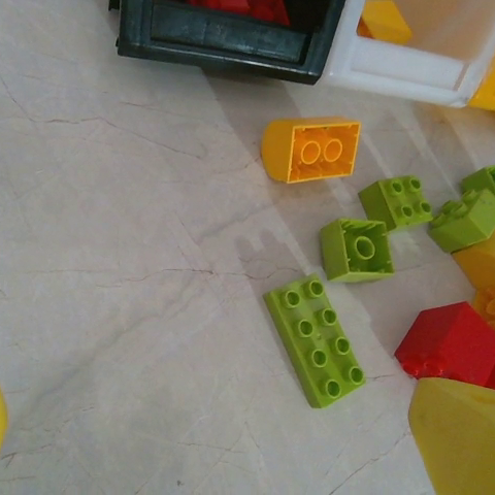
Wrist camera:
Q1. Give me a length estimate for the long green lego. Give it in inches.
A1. 2.4

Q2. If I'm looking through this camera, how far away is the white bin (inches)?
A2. 10.0

